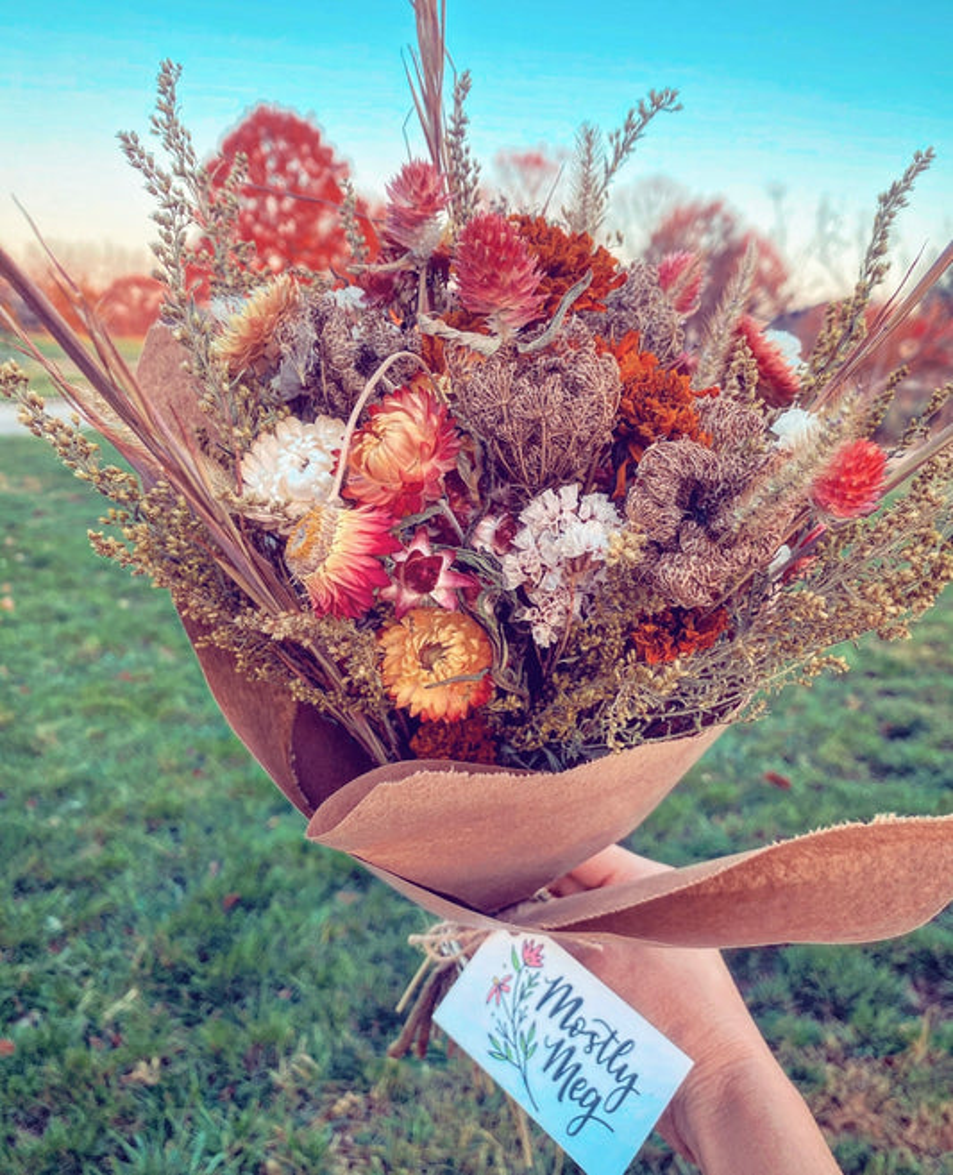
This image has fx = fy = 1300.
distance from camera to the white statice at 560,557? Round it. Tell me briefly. 16 inches.
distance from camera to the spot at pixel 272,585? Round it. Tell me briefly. 17 inches.
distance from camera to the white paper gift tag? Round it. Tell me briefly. 19 inches.
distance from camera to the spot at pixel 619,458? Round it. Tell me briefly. 17 inches.
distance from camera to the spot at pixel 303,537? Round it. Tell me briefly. 15 inches.
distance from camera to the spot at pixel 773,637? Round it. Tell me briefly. 17 inches.
